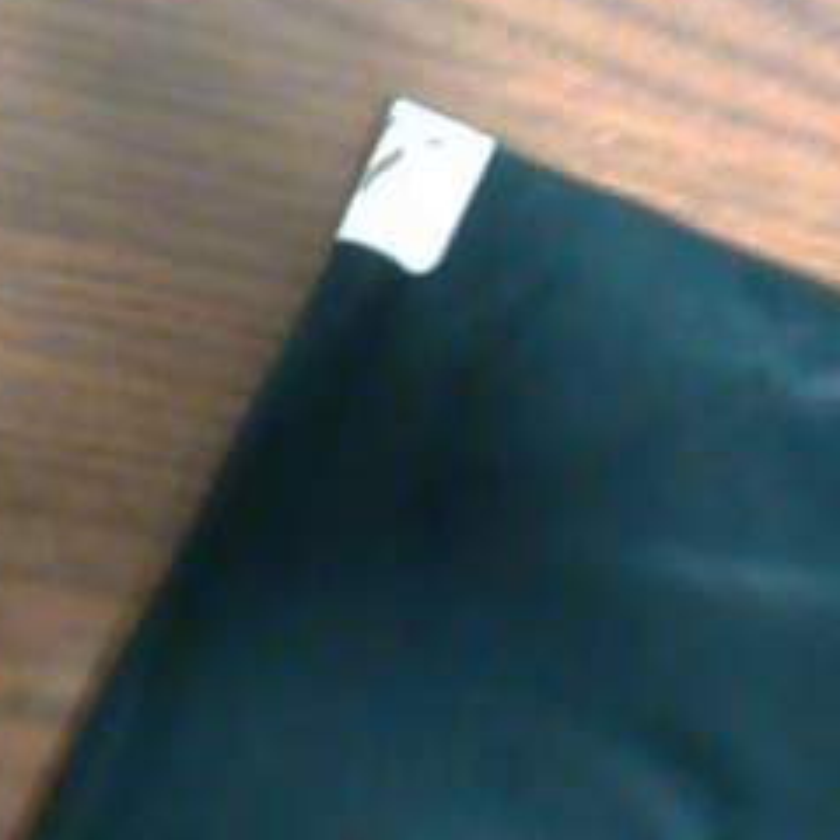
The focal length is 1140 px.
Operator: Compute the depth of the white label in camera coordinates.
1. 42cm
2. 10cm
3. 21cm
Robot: 3
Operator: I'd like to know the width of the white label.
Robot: 2cm.
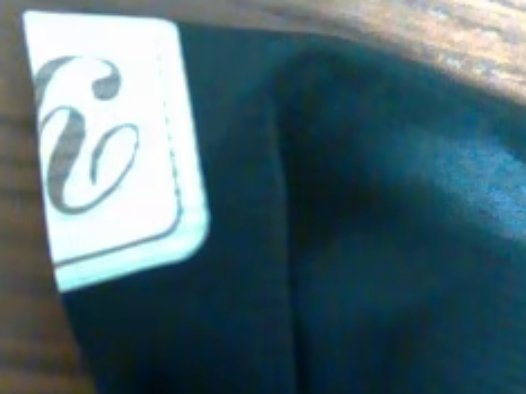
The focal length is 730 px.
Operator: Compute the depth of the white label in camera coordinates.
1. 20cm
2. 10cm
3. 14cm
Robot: 2
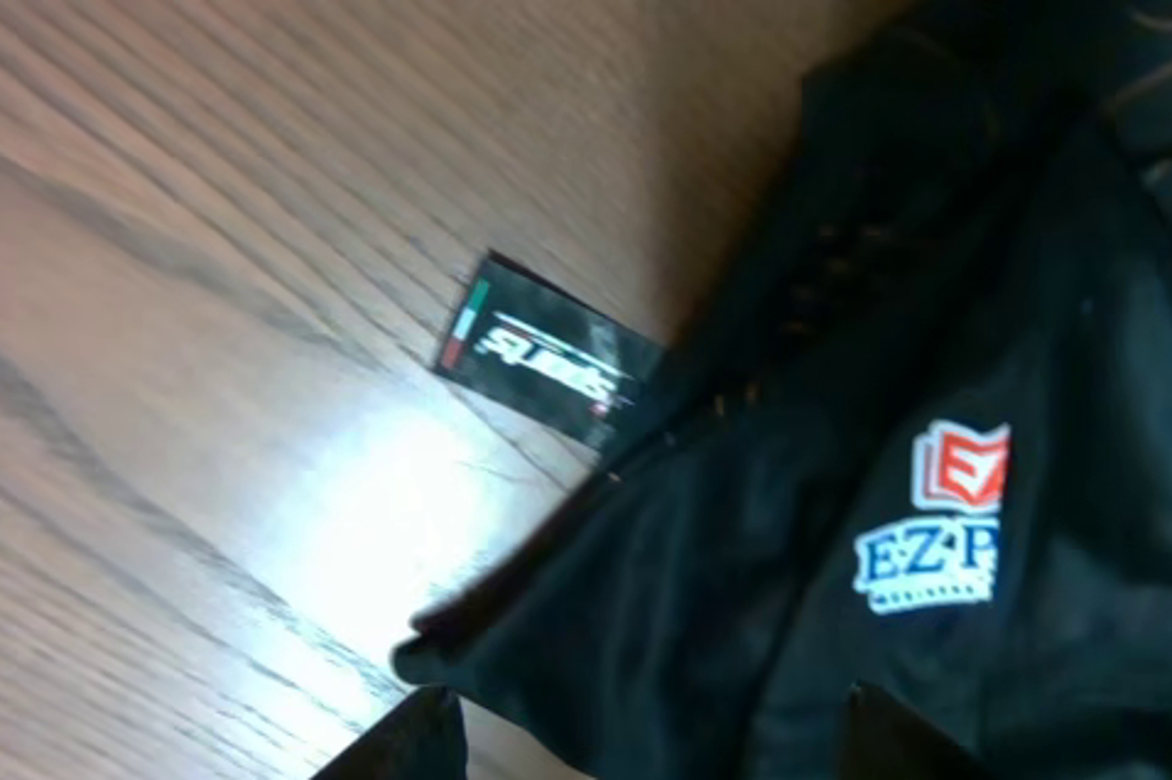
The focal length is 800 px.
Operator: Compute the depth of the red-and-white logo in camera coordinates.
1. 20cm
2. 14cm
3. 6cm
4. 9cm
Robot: 1
